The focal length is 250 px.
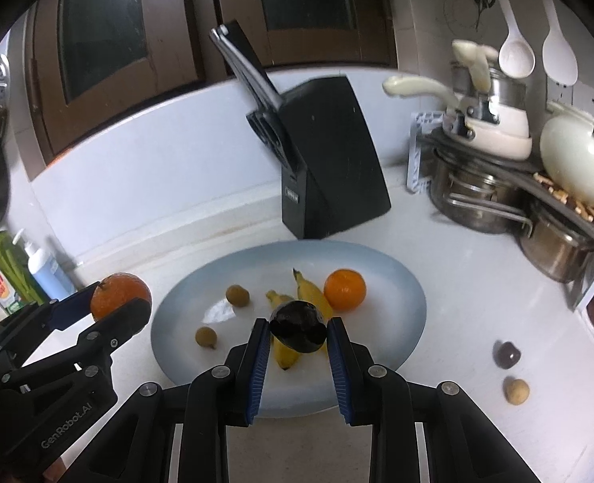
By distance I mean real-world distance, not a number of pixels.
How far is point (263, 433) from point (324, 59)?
564 mm

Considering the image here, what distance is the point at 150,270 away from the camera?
374 mm

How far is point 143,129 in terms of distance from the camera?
296 mm

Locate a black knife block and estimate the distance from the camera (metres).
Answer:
(330, 161), 0.306 metres

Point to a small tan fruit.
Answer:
(516,391)

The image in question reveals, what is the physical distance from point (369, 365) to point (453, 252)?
0.315 m

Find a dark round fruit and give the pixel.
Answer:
[506,355]

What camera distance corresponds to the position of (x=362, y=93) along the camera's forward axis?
0.376 meters

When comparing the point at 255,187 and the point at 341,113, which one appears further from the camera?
the point at 255,187

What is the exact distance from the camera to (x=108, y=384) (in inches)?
2.66

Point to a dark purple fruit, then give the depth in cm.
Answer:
(298, 332), 11.1 cm

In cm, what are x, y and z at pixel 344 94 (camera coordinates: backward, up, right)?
(-26.3, 18.2, 5.7)

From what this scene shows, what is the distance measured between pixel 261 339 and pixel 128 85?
0.427 m

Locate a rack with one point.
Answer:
[507,174]

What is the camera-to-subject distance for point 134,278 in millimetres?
140

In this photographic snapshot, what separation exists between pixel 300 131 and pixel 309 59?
0.782 ft

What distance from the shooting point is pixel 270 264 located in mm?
329

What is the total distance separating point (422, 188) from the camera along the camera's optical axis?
17.92 inches

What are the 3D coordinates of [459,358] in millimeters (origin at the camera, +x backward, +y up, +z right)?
(-190, -115, 165)

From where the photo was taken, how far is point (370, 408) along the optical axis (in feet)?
0.193

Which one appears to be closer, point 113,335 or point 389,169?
point 113,335

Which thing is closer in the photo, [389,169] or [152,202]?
[152,202]
